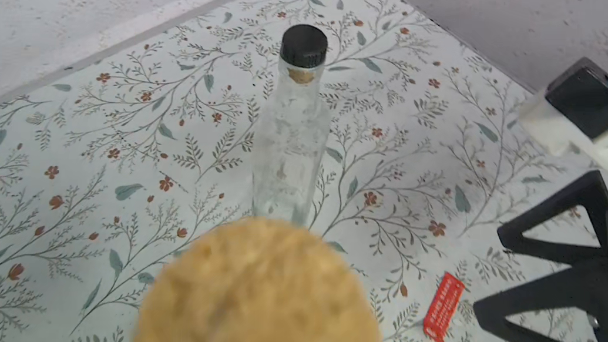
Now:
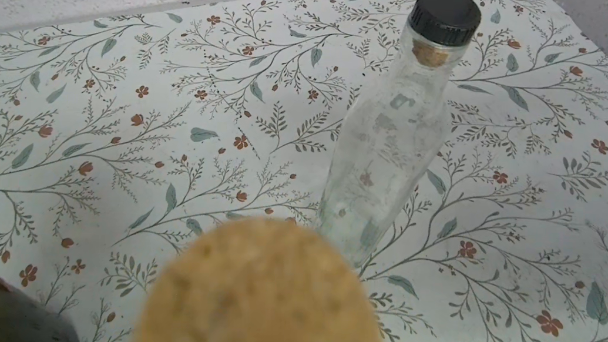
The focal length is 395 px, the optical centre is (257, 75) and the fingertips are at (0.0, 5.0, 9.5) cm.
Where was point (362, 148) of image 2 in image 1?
[271, 151]
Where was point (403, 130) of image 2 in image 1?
[298, 126]
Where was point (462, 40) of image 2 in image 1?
[321, 60]
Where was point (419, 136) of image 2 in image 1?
[312, 127]
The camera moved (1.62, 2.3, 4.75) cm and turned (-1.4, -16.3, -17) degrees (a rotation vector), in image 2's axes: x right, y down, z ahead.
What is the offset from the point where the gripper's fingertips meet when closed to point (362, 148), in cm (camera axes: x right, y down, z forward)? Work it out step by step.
Same point in image 1: (271, 151)
Lens distortion: small, but non-square pixels can throw off triangulation
Estimated depth ~ 26.3 cm
Right of the camera ~ 7.0 cm
Down from the camera ~ 4.6 cm
Offset = (right, down, depth) - fingertips = (7.0, 4.6, 26.3) - (0.0, 5.0, 9.5) = (7.0, -0.4, 16.8) cm
Would closing now pinch that exact spot? no
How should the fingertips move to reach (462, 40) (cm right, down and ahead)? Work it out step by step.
Same point in image 1: (321, 60)
Lens distortion: small
Corrected for the turn = (321, 60) rotated by (1.4, 16.3, 17) degrees = (447, 87)
Disparity in y = 87 - 40 = 47 px
Pixels from centre = 87 - 75 = 12 px
Depth = (focal length * move down - pixels from centre * move ahead) / disparity = (395 * 2.3 - 12 * 4.75) / 47 = (908.5 - 57) / 47 = 851.5 / 47 = 18.1 cm
Right of the camera = (x - centre x) * depth / focal length = (462 - 257) * 18.1 / 395 = 9.4 cm
Down from the camera = (y - centre y) * depth / focal length = (40 - 75) * 18.1 / 395 = -1.6 cm
Offset = (right, down, depth) - fingertips = (9.4, -1.6, 18.1) - (0.0, 5.0, 9.5) = (9.4, -6.6, 8.6) cm
Would closing now pinch that exact spot? no
